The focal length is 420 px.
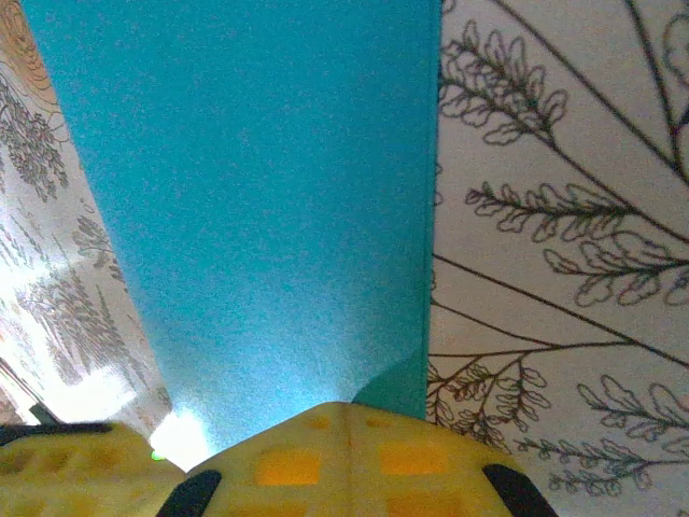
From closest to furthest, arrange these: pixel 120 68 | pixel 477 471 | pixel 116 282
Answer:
1. pixel 477 471
2. pixel 120 68
3. pixel 116 282

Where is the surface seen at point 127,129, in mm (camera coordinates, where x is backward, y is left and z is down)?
(-91, 48, -28)

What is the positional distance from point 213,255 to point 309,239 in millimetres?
31

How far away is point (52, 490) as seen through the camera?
11.0cm

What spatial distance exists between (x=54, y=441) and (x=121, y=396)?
0.297ft

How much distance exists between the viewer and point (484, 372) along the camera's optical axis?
0.064 m

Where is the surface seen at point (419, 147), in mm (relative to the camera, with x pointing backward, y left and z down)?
(-54, -9, -14)

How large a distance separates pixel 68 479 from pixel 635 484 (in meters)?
0.134

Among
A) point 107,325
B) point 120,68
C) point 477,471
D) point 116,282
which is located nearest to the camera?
point 477,471

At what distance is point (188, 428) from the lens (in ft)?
0.546

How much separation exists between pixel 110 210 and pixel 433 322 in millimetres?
96

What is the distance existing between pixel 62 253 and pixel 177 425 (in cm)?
8.3

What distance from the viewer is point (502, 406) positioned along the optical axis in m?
0.065

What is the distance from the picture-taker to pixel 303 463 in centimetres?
7.2

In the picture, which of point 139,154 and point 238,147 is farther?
point 139,154

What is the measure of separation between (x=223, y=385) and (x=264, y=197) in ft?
0.241

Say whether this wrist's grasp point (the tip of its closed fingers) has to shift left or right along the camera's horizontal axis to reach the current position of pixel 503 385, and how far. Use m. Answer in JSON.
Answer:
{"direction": "right", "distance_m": 0.022}

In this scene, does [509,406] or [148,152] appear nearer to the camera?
[509,406]

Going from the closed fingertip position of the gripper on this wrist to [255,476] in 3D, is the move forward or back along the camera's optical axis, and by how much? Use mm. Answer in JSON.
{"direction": "back", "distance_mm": 31}

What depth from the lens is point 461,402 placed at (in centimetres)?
7.0

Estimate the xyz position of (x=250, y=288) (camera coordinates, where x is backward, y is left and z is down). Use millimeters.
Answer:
(-91, 21, 6)

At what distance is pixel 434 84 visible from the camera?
4.9 centimetres

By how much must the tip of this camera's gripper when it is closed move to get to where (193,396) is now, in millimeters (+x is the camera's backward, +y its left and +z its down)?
(-53, 55, 13)

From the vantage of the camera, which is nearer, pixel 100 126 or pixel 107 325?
pixel 100 126

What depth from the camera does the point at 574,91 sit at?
0.135ft

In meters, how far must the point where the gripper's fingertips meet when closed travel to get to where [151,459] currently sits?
0.074

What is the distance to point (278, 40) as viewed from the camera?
0.189ft
